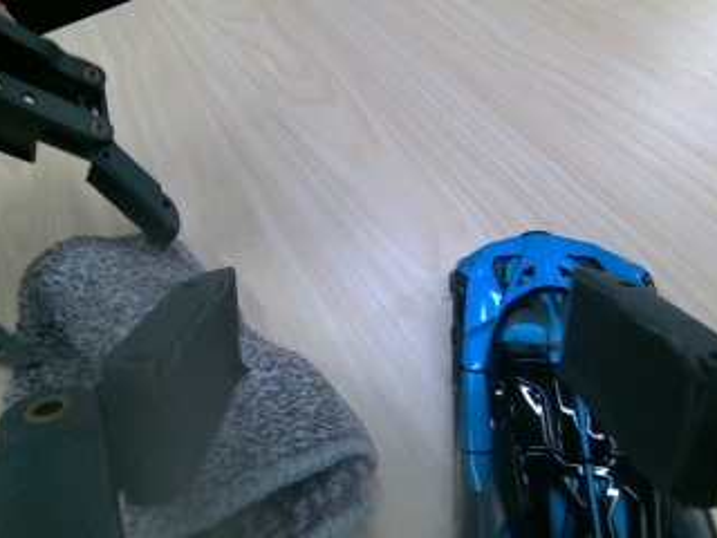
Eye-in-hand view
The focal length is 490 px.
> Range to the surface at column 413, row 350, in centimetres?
18.7 centimetres
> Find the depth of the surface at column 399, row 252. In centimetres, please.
21.5 centimetres
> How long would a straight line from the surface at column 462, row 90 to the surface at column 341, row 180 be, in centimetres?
9.0 centimetres
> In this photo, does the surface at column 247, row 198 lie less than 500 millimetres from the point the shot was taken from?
Yes
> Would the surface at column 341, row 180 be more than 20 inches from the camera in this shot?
No
